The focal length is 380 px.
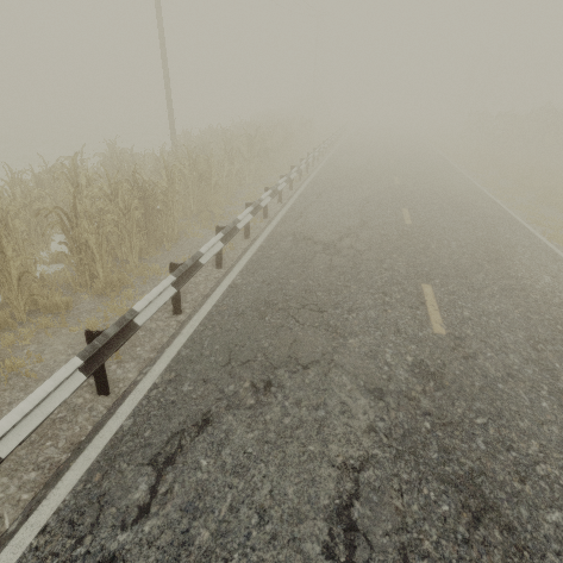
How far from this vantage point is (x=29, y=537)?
276 cm

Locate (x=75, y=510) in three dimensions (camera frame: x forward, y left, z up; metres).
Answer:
(2.97, 1.72, -1.91)

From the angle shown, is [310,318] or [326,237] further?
[326,237]

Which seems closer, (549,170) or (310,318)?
(310,318)

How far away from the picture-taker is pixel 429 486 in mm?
3375

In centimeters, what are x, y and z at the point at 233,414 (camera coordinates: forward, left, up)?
(402, 52, -145)

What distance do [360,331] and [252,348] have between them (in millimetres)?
1643

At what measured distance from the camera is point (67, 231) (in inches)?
248

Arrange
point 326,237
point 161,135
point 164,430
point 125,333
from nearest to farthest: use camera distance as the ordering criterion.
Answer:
point 164,430 → point 125,333 → point 326,237 → point 161,135

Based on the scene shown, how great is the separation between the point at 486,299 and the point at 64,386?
673 cm

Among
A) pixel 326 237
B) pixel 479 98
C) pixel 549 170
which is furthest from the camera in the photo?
pixel 479 98

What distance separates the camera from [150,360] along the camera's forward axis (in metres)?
5.02

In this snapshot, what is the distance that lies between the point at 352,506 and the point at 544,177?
893 inches

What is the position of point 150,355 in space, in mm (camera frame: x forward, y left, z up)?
(5136, 1823, -1032)

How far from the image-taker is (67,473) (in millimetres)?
3296

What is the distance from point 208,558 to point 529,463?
10.3 ft

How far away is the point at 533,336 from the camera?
5949 millimetres

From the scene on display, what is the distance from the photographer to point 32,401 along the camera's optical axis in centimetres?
298

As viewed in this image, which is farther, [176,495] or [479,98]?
[479,98]

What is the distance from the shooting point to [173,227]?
9.58 m

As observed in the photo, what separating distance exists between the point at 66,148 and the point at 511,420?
28.3 metres

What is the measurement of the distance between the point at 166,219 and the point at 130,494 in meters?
6.71
